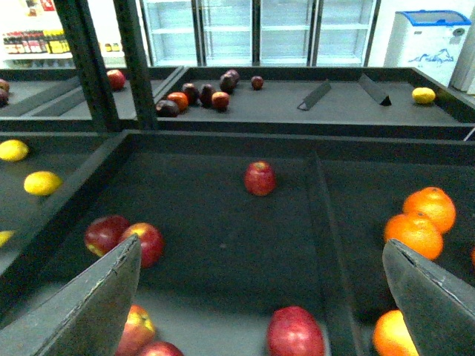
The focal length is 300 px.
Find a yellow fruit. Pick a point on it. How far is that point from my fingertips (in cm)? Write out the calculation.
Where the fingertips would meet: pixel (261, 248), depth: about 10.0 cm
Yellow fruit: pixel (40, 183), depth: about 78.0 cm
Forward = object depth - fingertip depth = 78.0 - 10.0 = 68.0 cm
Right of the fingertips: about -53.4 cm
Down from the fingertips: about -1.8 cm
Distance = sqrt(forward^2 + right^2 + down^2) = sqrt(68.0^2 + (-53.4)^2 + (-1.8)^2) = 86.5 cm
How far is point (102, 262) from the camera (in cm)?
8.2
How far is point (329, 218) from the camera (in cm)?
59.3
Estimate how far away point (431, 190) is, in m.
0.625
